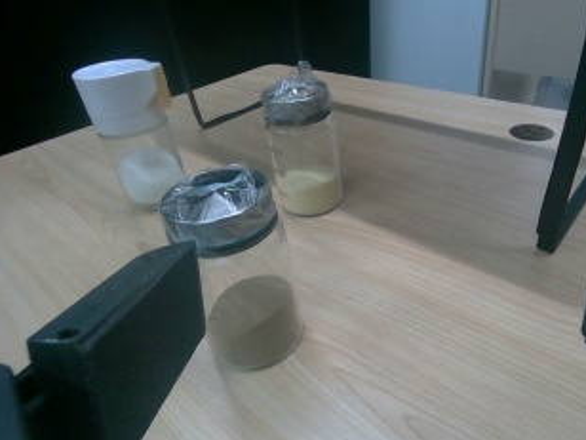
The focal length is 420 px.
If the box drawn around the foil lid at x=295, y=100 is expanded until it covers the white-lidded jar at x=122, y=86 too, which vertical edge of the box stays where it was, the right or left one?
right
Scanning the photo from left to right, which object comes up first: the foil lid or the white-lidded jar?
the white-lidded jar
